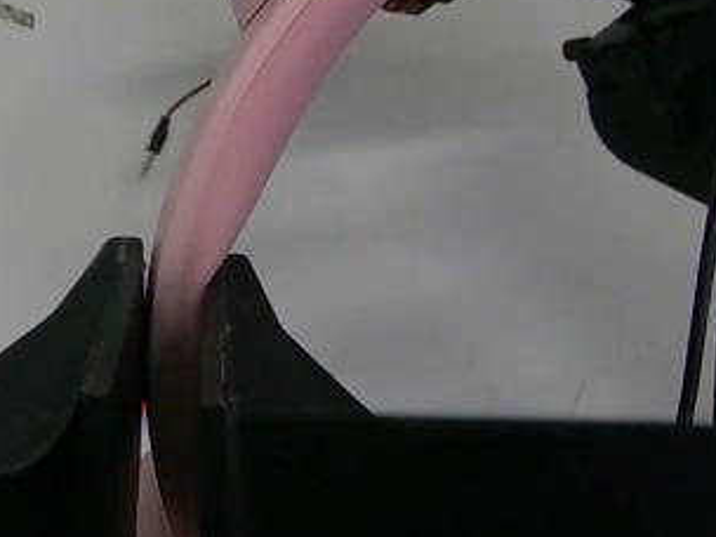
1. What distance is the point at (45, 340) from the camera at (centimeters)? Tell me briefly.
About 10.0 cm from the camera.
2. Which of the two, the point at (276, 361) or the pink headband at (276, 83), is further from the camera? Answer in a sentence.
The pink headband at (276, 83) is the more distant one.
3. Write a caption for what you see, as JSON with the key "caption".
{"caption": "A robot's black gripper jaws on either side of a curved pink band above a pale surface"}
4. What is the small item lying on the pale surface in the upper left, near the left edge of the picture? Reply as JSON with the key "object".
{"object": "short thin black cord with a thicker end"}
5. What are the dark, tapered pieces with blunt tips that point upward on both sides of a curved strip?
Your gripper's jaws
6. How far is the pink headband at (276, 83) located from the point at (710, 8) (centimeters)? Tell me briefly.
Best guess: 28.9 cm.
